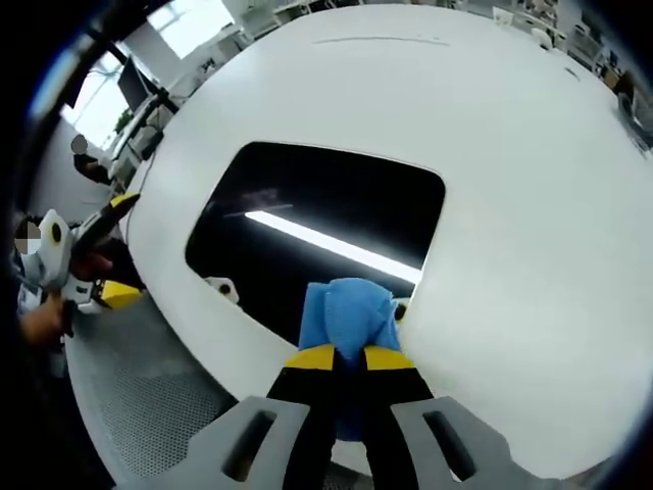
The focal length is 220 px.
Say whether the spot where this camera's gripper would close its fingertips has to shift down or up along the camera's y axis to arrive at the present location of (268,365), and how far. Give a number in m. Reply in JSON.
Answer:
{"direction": "down", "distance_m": 0.036}

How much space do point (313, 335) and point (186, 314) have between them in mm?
166

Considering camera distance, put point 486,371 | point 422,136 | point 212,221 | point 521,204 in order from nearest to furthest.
point 486,371
point 521,204
point 422,136
point 212,221

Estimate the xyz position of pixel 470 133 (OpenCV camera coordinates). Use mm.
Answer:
(125, -112, 157)

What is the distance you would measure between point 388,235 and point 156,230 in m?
0.338

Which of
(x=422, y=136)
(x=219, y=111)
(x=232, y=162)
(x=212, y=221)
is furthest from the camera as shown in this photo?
(x=219, y=111)

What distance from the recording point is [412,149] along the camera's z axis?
167 millimetres

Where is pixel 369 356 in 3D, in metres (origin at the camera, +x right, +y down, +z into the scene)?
(0.014, 0.050, 0.091)

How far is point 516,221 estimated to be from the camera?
126 mm

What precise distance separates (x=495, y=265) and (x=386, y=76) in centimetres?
26.0

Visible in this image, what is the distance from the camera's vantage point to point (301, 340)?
0.402 feet

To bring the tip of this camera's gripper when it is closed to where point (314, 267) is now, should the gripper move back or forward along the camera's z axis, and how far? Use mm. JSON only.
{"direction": "forward", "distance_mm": 25}

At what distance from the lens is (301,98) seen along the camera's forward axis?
23.3cm

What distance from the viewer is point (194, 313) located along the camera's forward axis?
17.8 centimetres

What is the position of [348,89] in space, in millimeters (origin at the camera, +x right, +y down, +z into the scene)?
(10, -201, 216)

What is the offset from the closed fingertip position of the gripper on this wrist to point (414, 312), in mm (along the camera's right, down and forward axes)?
(37, -14, 3)

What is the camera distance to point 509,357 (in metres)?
0.102

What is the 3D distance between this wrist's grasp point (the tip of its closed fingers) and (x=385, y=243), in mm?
64

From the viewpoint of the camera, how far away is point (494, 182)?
0.139 metres

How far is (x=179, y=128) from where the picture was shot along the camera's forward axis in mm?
363

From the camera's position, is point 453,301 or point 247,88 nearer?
point 453,301

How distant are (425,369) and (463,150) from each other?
179 mm

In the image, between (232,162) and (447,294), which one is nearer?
(447,294)

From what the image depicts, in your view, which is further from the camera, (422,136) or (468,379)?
(422,136)

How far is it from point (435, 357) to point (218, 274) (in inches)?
7.49

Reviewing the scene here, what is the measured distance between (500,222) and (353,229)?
0.378 ft

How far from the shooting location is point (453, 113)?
0.552 ft
